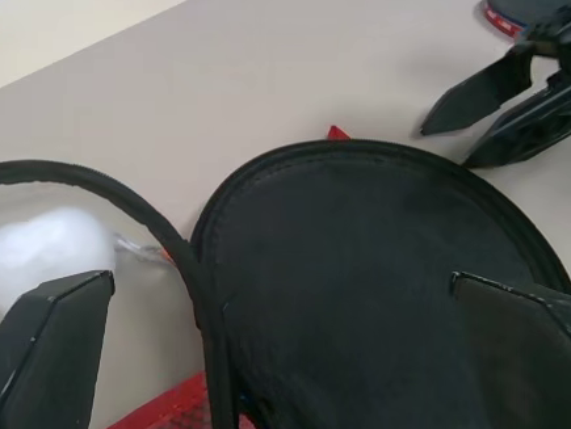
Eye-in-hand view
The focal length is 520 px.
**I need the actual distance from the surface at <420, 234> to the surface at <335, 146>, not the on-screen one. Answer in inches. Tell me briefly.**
The distance separating the surface at <420, 234> and the surface at <335, 146> is roughly 3 inches.

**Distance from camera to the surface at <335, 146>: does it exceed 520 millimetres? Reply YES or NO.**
NO

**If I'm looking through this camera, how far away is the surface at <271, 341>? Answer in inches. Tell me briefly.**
From the lens, the surface at <271, 341> is about 9 inches away.

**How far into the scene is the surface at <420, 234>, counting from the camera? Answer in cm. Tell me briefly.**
The surface at <420, 234> is at a depth of 27 centimetres.

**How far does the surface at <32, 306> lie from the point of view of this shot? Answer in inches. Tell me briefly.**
Measured from the camera, the surface at <32, 306> is 3 inches away.

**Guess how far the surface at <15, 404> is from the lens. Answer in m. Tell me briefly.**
From the viewpoint of this photo, the surface at <15, 404> is 0.06 metres away.

